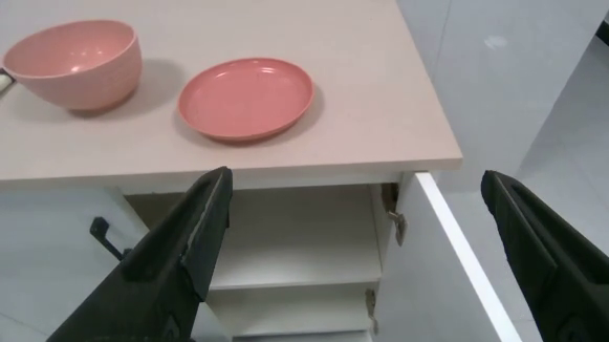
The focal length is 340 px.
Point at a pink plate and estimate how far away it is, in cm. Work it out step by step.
Position in the image: (245, 99)
Edge pixels: (180, 110), (312, 88)
Apparent size = √((312 - 180)² + (110 - 88)²) = 134 px
True size ≈ 16.9 cm
Distance = focal length × true size / apparent size = 340 × 16.9 / 134 = 42.9 cm
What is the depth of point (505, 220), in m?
0.111
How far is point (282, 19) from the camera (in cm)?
60.5
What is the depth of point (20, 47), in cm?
42.8
